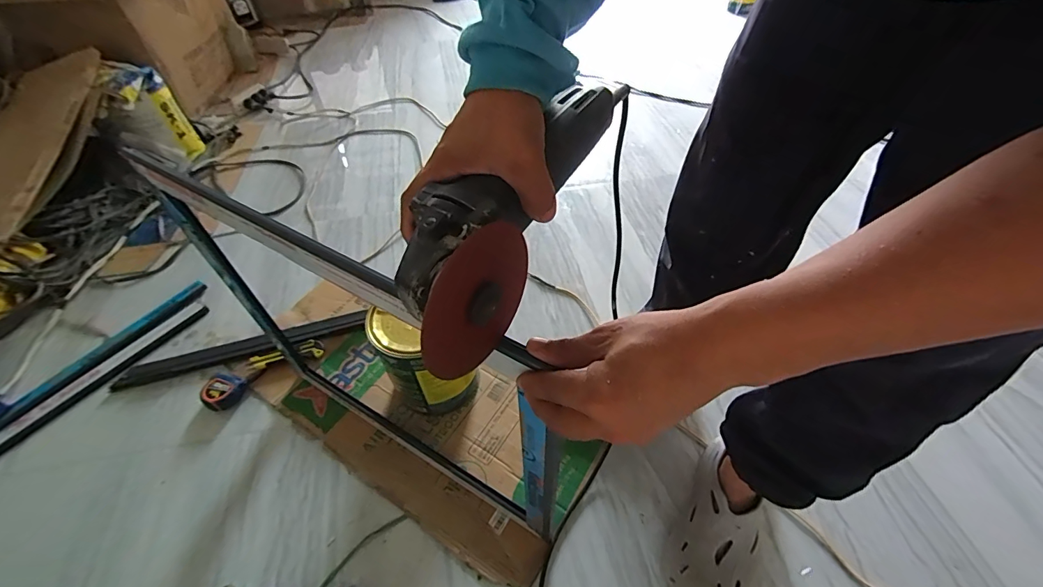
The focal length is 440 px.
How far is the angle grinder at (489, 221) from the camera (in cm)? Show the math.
Edges: (623, 84), (442, 379)
True span: about 25.6 cm
Span in the image = sqrt((623 - 442)^2 + (379 - 84)^2) = 346 px
Depth = focal length * true span / span in the image = 440 * 25.6 / 346 = 32.6 cm
